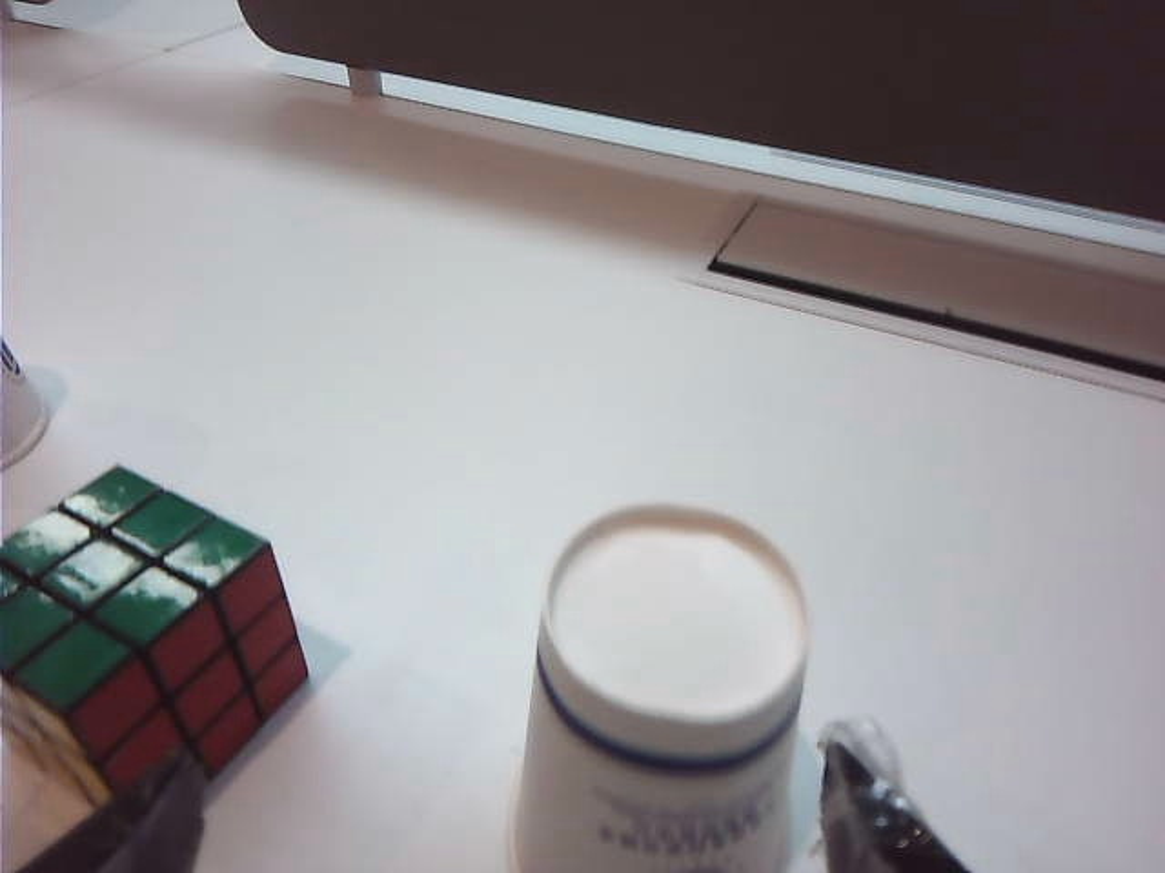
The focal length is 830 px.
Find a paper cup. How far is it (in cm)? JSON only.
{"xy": [674, 637], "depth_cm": 15.7}
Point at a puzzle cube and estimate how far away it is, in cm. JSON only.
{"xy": [151, 641], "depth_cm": 18.6}
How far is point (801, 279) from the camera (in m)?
0.435
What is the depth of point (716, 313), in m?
0.407
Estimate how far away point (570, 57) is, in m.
0.527
